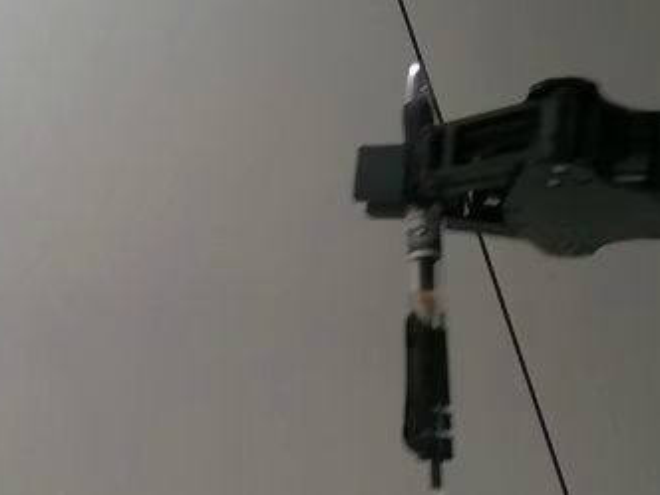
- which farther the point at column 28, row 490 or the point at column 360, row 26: point at column 360, row 26
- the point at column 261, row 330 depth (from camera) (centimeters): 45.1
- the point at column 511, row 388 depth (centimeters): 55.0
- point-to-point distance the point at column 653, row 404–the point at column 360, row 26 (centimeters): 35.8
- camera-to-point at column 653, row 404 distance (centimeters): 62.6
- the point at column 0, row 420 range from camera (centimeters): 35.8
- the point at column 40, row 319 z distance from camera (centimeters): 38.0
